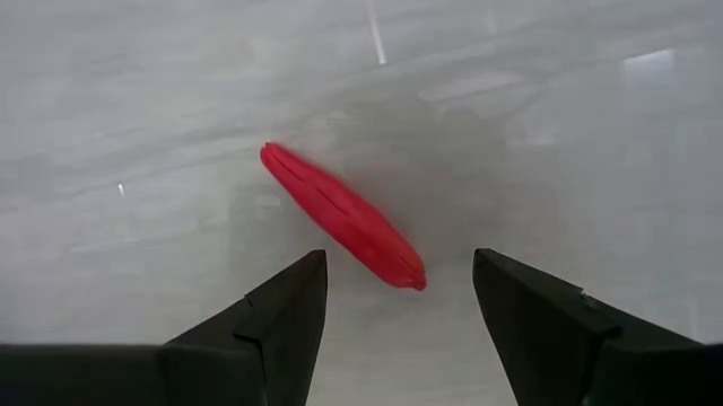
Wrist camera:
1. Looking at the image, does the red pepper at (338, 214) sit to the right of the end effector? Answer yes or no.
no
